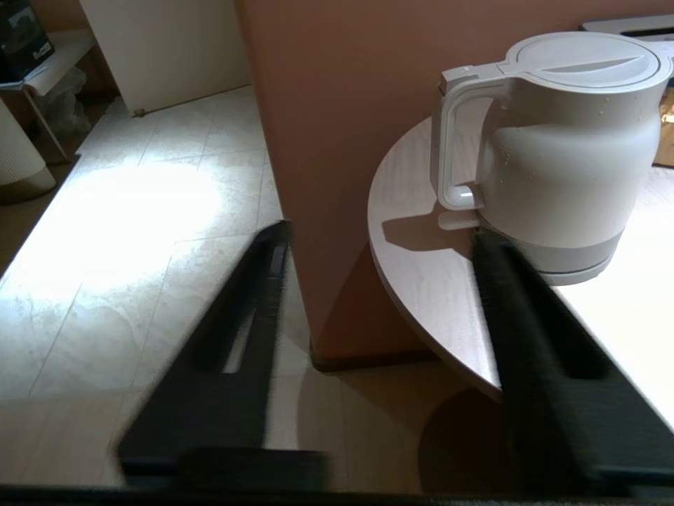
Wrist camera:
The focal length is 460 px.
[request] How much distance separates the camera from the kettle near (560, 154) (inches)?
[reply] 13
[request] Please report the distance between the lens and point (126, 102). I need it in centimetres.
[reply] 229
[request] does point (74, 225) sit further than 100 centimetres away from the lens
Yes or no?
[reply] Yes
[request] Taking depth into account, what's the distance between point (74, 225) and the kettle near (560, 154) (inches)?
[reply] 72
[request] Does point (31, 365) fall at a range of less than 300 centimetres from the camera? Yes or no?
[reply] Yes
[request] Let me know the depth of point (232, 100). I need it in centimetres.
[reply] 231
